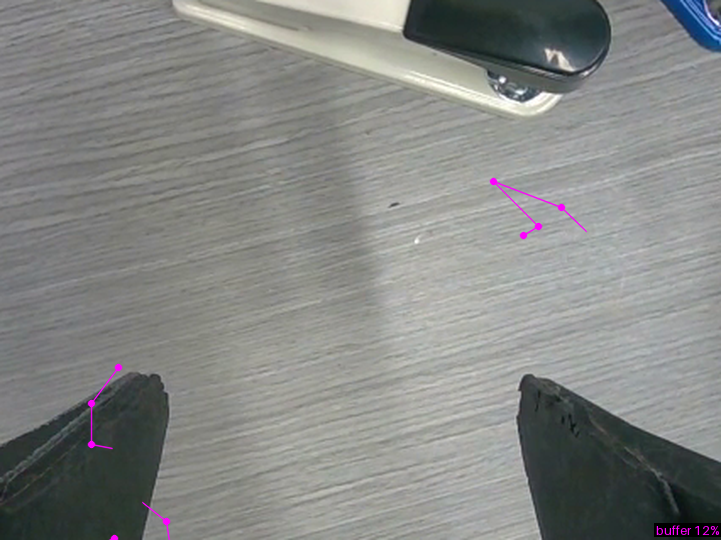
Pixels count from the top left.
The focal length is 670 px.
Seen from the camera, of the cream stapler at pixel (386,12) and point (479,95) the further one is point (479,95).
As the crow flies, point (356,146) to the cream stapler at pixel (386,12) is 6cm.
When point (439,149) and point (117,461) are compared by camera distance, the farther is point (439,149).
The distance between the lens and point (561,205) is 28cm.
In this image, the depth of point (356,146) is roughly 27cm.
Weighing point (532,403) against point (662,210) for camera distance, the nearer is point (532,403).
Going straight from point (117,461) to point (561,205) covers 21cm.
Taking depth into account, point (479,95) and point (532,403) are 16cm apart.
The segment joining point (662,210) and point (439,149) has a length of 10cm.
